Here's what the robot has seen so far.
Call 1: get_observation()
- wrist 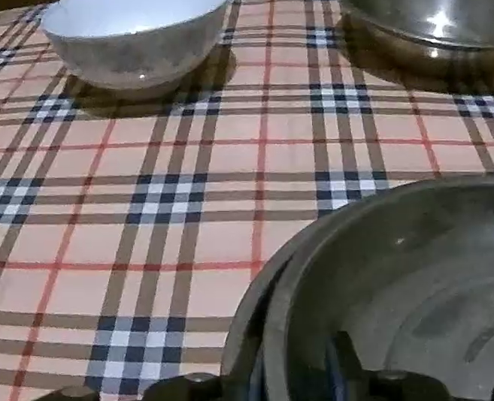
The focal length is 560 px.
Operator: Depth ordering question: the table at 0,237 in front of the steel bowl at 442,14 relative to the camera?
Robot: Yep.
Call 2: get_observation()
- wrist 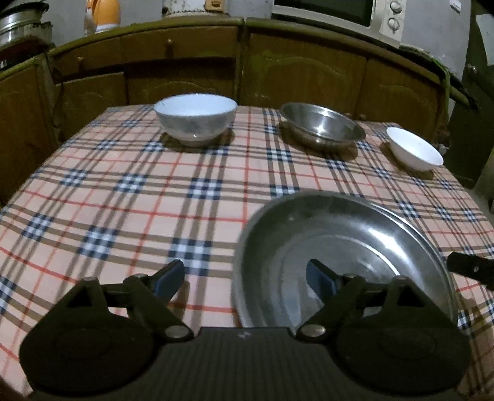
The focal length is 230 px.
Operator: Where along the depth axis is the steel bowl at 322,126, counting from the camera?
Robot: The steel bowl at 322,126 sits about 42.5 centimeters away.
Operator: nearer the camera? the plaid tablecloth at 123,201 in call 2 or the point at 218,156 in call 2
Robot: Closer: the plaid tablecloth at 123,201 in call 2
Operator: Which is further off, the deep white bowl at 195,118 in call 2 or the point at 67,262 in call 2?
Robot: the deep white bowl at 195,118 in call 2
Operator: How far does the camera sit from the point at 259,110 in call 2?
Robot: The camera is 50.5 centimeters from the point at 259,110 in call 2.
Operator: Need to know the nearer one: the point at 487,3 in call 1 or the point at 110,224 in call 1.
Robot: Should be the point at 110,224 in call 1.
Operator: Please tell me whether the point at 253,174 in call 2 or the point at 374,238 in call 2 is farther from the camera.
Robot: The point at 253,174 in call 2 lies farther out.
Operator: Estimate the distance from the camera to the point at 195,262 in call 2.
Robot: 19.7 centimeters.
